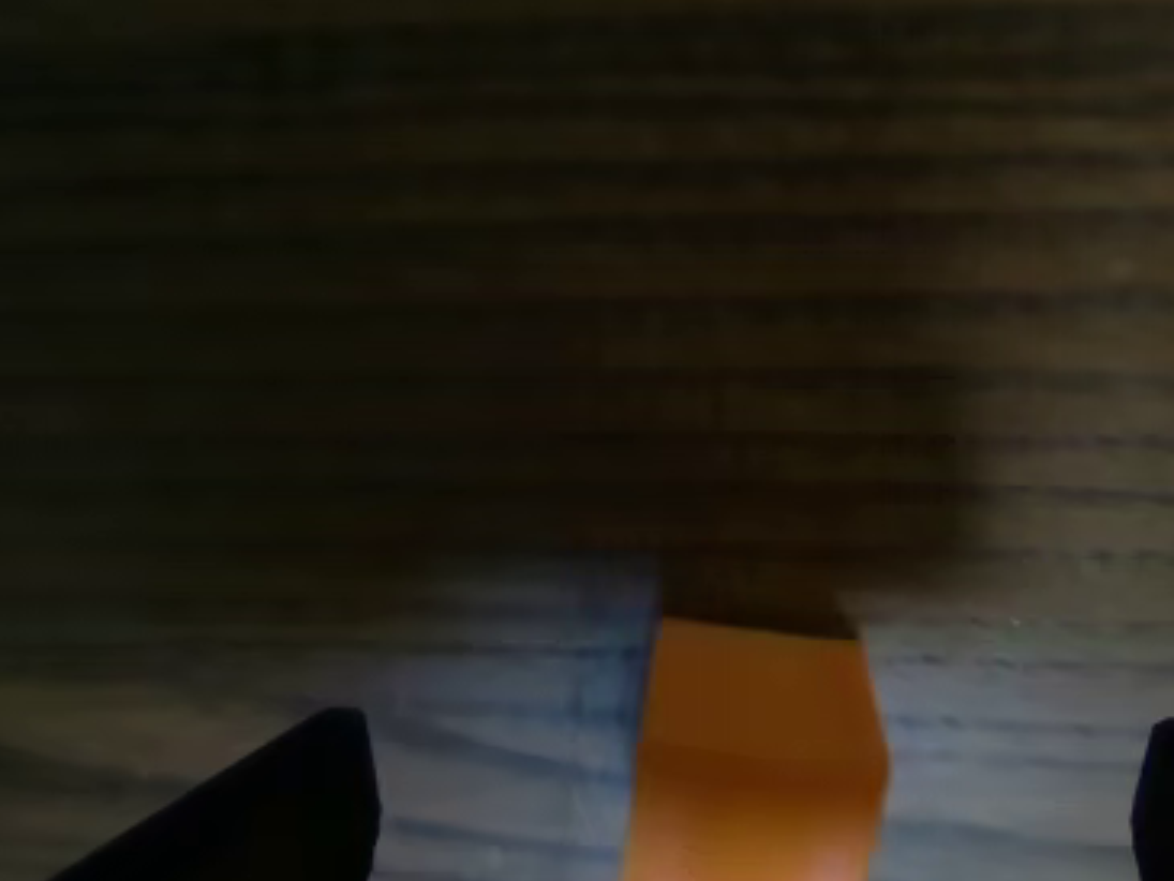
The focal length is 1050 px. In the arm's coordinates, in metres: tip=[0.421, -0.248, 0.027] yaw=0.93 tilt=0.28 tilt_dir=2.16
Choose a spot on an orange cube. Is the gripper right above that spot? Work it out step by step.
Orange cube: pixel (757, 795)
Spot straight below the gripper: (742, 729)
Error right in the picture ≈ 0.001 m
Error up in the picture ≈ -0.005 m
Picture right, in the arm's axes = (cos(yaw), sin(yaw)) = (cos(0.93), sin(0.93)) = (0.598, 0.802)
Picture up, in the arm's axes = (-sin(yaw), cos(yaw)) = (-0.802, 0.598)
Move = error right × picture right + error up × picture up = 0.001 × (0.598, 0.802) + (-0.005) × (-0.802, 0.598) = (0.005, -0.002) m
New position = tip + move = (0.421, -0.248) + (0.005, -0.002) = (0.426, -0.250) m
Length of the move = √(0.005² + (-0.002)²) = 0.005 m
Lined up (within 0.02 m)? 0.005 < 0.02, so yes
